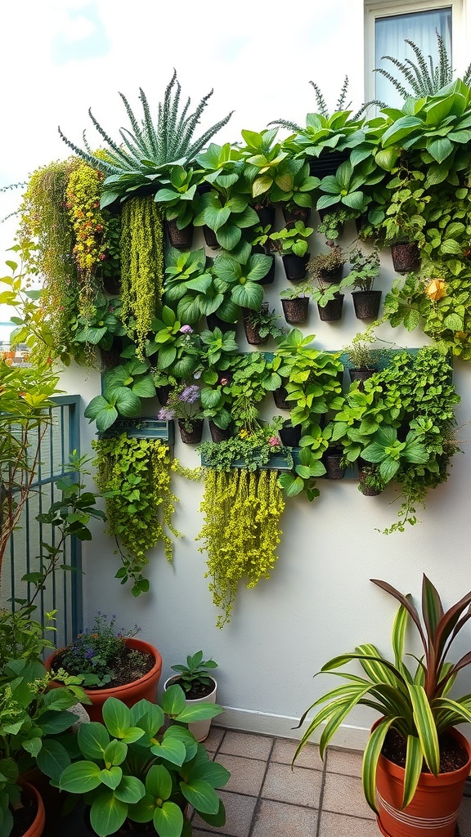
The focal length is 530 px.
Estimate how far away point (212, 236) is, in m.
2.318
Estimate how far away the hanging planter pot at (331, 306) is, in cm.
217.2
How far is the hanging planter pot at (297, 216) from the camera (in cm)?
218.2
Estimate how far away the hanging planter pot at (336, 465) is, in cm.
221.1
